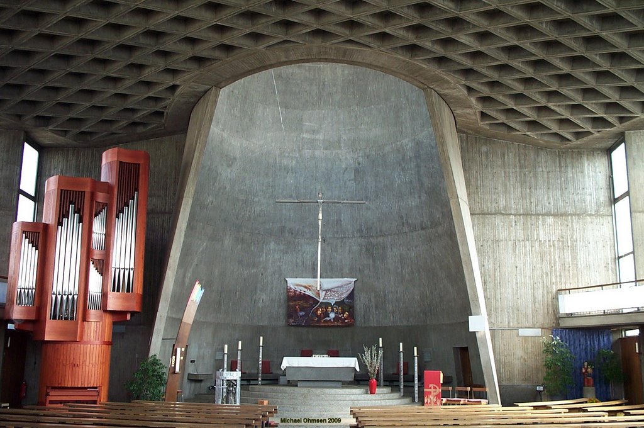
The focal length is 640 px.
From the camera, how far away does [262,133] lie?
1856 centimetres

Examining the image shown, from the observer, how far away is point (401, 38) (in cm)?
1323

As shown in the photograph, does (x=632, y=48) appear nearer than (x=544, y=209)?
Yes

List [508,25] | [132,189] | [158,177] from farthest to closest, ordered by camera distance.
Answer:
[158,177] → [132,189] → [508,25]

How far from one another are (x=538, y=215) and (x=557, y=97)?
3566 millimetres

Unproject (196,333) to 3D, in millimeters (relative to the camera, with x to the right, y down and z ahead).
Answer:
(-3384, 3231, 17203)

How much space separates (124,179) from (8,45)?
368cm

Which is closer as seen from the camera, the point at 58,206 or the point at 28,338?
the point at 58,206

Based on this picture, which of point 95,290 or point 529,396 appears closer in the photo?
point 95,290

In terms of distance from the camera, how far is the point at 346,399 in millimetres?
14250

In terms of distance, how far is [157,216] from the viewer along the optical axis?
675 inches

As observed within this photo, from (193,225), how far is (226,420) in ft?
27.7

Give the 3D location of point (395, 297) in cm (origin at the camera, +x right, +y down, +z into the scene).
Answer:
(214, 244, 1866)

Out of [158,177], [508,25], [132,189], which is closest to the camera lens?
[508,25]

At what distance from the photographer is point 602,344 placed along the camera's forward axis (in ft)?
54.5

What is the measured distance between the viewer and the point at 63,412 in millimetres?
9281

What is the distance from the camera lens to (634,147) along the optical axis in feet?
54.3

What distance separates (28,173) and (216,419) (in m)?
11.3

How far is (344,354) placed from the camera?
756 inches

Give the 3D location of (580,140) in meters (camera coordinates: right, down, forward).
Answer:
(6.96, -1.98, 17.20)

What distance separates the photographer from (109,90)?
14.9 metres

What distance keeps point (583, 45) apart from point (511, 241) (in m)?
6.05

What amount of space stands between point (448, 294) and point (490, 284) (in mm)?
1307
